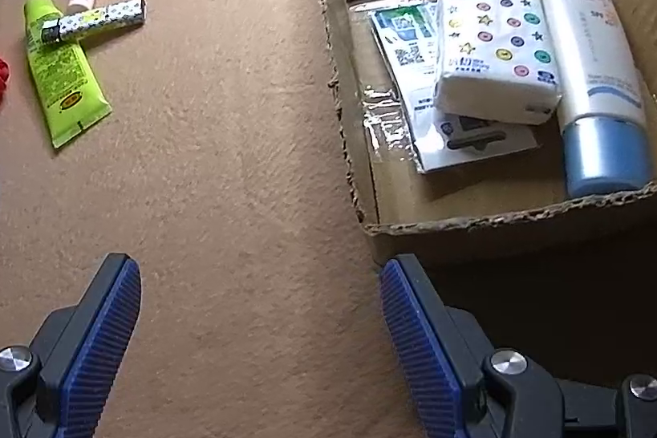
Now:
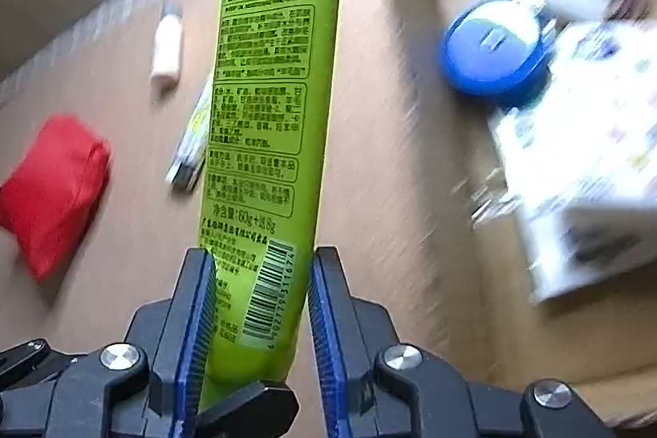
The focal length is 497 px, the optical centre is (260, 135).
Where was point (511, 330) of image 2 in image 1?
[393, 204]
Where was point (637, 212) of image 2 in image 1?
[506, 86]
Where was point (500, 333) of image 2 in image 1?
[384, 212]
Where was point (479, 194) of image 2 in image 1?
[364, 102]
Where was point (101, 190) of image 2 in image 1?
out of view
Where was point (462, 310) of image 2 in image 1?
[358, 156]
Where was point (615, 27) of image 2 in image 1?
out of view
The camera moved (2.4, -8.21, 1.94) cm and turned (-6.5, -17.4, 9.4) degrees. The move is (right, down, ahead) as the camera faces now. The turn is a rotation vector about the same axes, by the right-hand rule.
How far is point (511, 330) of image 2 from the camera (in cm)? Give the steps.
Same point in image 1: (393, 204)
Lens distortion: too large to triangulate
Depth by eye ≈ 16.7 cm
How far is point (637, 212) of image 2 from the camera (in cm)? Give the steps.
Same point in image 1: (506, 86)
Lens distortion: too large to triangulate
Depth by eye ≈ 12.5 cm
